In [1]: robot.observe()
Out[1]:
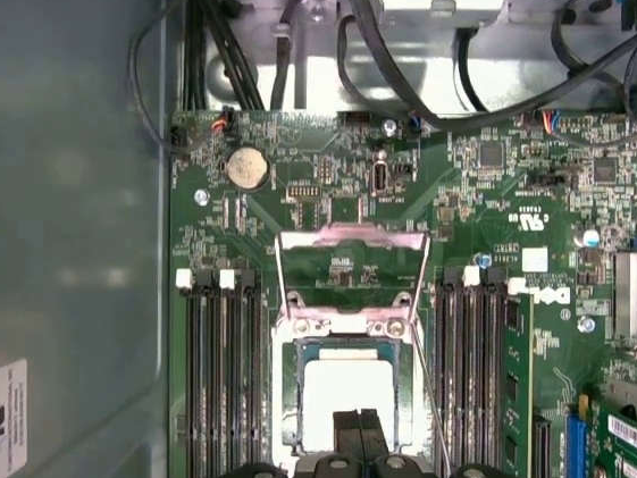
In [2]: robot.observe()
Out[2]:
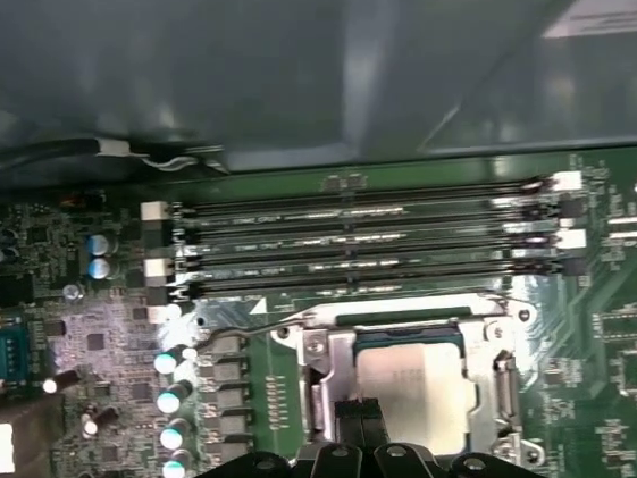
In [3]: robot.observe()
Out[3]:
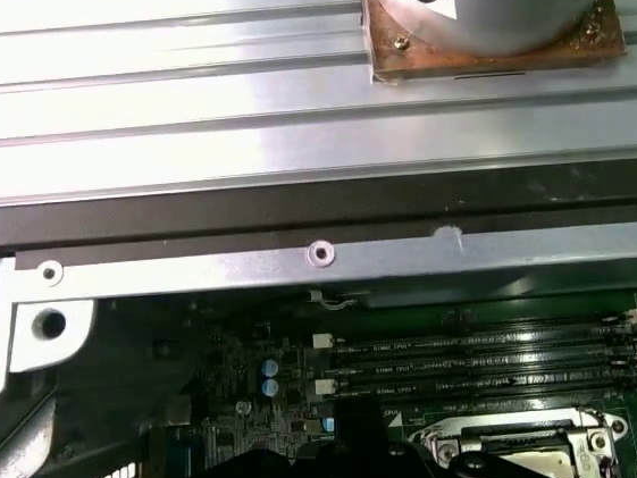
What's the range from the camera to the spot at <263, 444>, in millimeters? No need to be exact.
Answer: 212 millimeters
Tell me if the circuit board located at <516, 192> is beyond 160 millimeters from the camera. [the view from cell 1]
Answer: Yes
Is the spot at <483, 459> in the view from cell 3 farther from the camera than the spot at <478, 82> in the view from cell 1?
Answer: No
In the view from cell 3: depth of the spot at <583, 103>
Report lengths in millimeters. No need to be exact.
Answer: 272 millimeters
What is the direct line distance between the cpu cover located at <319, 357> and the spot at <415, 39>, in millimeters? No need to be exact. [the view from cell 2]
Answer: 126 millimeters
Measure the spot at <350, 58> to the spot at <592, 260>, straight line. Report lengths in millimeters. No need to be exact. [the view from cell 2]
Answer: 141 millimeters
